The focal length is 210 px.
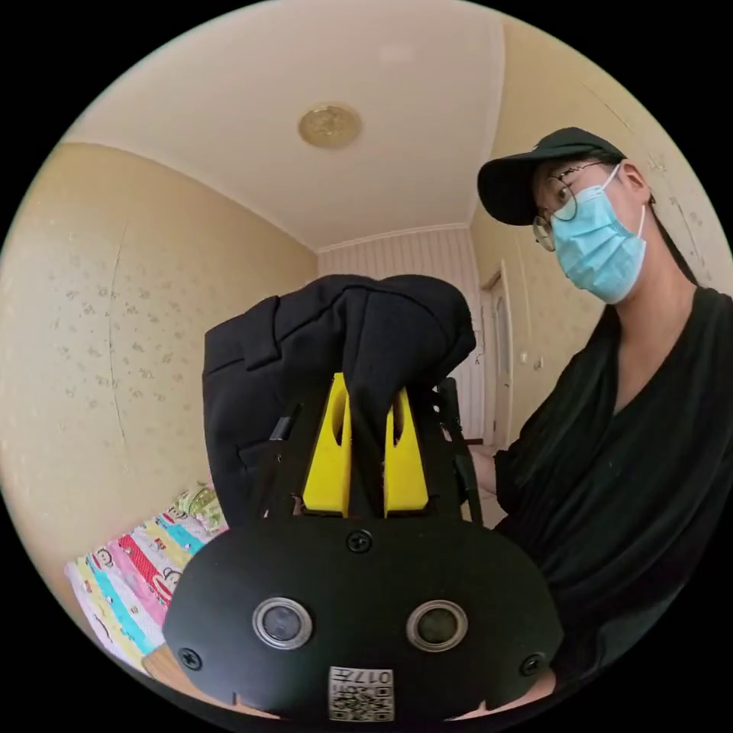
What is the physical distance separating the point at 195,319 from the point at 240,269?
1.976 feet

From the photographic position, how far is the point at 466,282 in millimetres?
2042

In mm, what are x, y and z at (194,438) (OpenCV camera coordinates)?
(-1112, 407, 1059)

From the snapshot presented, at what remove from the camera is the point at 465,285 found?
2.055m

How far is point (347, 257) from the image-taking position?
91.63 inches

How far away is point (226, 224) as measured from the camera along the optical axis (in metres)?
1.262

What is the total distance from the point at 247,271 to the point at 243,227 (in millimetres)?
439

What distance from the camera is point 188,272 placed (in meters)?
1.029

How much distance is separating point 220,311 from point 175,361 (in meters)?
0.499

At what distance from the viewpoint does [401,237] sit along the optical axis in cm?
213.9

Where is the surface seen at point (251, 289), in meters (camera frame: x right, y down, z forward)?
(-0.998, -0.721, 1.580)

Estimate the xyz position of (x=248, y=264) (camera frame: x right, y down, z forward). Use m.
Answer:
(-1.036, -0.939, 1.532)

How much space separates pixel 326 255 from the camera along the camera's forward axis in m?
2.396

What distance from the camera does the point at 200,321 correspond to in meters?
1.156

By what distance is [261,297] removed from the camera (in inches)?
66.42
